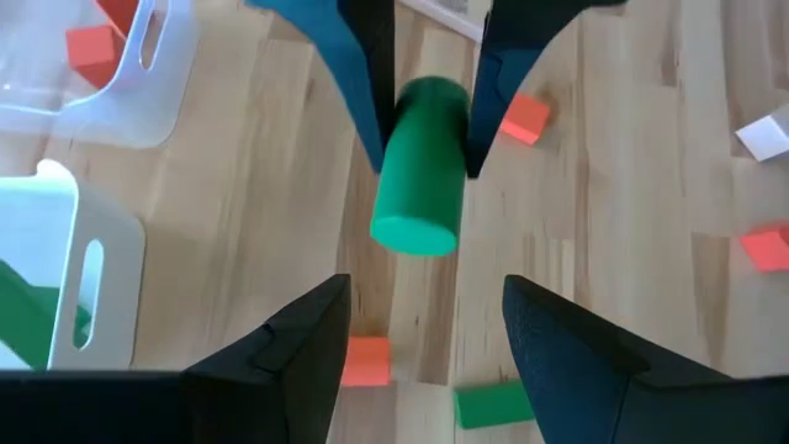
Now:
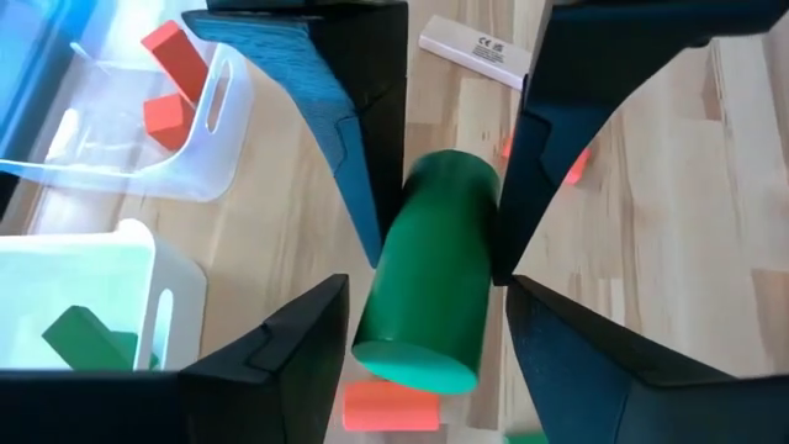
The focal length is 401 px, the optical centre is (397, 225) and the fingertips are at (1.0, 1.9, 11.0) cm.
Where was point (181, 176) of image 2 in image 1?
[113, 118]
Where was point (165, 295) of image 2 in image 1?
[93, 246]
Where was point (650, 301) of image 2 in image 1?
[598, 263]
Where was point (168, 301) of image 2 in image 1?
[97, 253]
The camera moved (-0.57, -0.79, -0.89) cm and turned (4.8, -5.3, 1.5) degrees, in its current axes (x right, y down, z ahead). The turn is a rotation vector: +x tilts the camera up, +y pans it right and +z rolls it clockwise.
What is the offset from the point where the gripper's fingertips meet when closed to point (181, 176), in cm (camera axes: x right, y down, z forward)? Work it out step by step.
Same point in image 1: (113, 118)
Lens distortion: small, but the point shifts too little to triangulate reliably
Depth ≈ 27.9 cm
Right of the camera ≈ -15.2 cm
Down from the camera ≈ -3.4 cm
From the fingertips = (right, down, depth) − fingertips = (-15.2, -3.4, 27.9) − (1.0, 1.9, 11.0) = (-16.2, -5.3, 16.9) cm
Is that point where the fingertips would close? no
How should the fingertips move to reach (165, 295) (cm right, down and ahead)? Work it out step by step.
Same point in image 1: (93, 246)
Lens distortion: small, but the point shifts too little to triangulate reliably
Depth ≈ 25.7 cm
Right of the camera = (x − centre x) × depth / focal length = (165 − 397) × 25.7 / 401 = -14.9 cm
Down from the camera = (y − centre y) × depth / focal length = (295 − 225) × 25.7 / 401 = 4.5 cm
From the fingertips = (right, down, depth) − fingertips = (-14.9, 4.5, 25.7) − (1.0, 1.9, 11.0) = (-15.9, 2.6, 14.7) cm
Is that point where the fingertips would close? no
